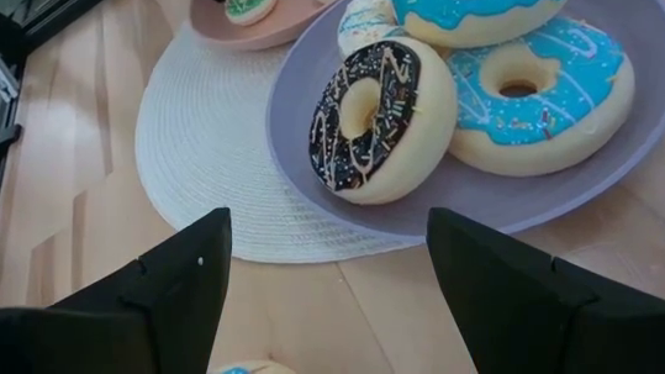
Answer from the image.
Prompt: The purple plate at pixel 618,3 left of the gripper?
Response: no

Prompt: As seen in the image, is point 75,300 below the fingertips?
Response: Yes.

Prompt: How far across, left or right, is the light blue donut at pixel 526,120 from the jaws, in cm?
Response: About 8.4 cm to the right, I think.

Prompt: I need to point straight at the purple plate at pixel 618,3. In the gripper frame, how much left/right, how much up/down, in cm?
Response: Move the gripper 14.6 cm to the right and 5.7 cm up.

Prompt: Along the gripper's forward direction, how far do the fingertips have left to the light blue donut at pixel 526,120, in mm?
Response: The light blue donut at pixel 526,120: 61 mm.

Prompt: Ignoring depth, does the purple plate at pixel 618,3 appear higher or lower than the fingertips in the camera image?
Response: In the camera image, the purple plate at pixel 618,3 appears higher than the fingertips.

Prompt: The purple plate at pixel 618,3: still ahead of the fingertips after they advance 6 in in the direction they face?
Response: no

